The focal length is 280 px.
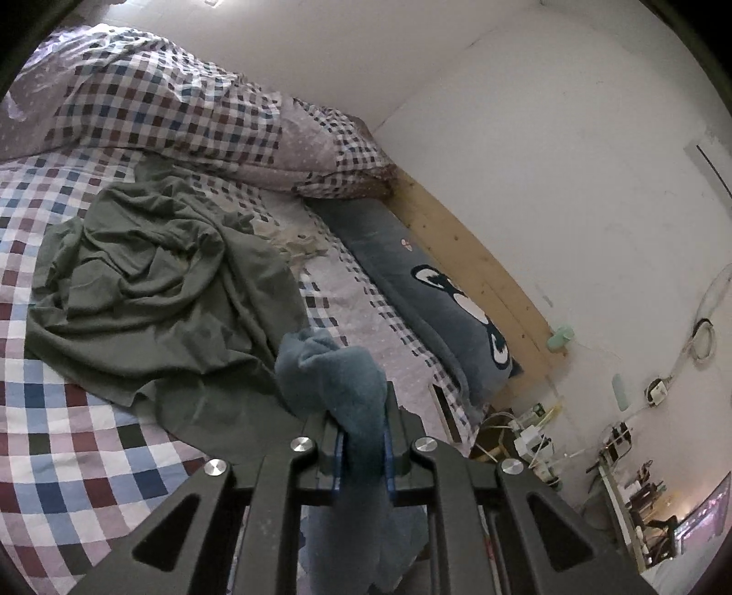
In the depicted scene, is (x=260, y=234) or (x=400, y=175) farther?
(x=400, y=175)

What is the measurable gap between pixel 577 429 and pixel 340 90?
191.8cm

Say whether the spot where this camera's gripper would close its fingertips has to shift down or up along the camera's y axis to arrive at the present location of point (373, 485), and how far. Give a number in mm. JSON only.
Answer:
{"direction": "down", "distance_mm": 26}

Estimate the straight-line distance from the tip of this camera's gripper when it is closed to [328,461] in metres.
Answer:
0.056

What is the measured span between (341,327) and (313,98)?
1131 millimetres

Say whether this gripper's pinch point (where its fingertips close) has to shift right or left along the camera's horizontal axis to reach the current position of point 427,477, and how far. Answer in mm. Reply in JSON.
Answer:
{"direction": "right", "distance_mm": 19}

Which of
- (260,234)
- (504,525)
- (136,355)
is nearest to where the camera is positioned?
(504,525)

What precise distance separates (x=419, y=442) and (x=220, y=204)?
0.655 m

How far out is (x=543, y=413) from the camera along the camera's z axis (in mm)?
967

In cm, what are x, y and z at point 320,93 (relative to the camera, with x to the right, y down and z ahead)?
(-19.2, -105.0, 99.8)

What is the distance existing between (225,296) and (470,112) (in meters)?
1.501

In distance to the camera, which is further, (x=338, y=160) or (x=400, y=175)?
(x=400, y=175)

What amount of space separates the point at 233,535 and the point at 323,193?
1.078m

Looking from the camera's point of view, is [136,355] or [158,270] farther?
[158,270]

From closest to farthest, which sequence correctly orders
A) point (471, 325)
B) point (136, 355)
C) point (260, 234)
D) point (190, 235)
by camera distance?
point (136, 355), point (190, 235), point (260, 234), point (471, 325)

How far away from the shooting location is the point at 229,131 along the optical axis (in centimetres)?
54.9

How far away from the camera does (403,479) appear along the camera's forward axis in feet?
0.230

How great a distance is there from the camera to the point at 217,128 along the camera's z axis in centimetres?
51.7

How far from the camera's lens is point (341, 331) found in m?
0.603

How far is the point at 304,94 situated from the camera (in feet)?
3.172

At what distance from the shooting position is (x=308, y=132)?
0.759 metres

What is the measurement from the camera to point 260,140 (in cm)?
63.4

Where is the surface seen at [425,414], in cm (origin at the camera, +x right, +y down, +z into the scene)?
(13.9, 20.7, 56.8)

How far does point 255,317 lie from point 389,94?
151.1 cm

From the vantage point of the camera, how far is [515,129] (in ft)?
3.279

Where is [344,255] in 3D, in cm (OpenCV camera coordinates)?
(-5.6, -21.5, 96.2)

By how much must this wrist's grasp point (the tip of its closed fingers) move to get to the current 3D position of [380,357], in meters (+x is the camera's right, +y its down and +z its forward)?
(0.046, 0.058, 0.522)
